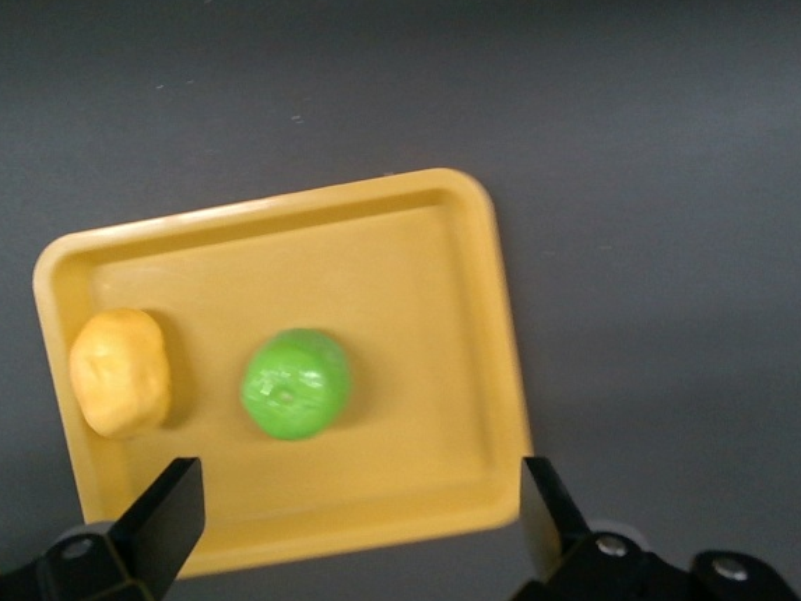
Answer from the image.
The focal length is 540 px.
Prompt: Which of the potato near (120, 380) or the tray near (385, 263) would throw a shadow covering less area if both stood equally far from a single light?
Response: The potato

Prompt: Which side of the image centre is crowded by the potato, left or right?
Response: Left

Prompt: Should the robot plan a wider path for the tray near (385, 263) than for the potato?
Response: Yes

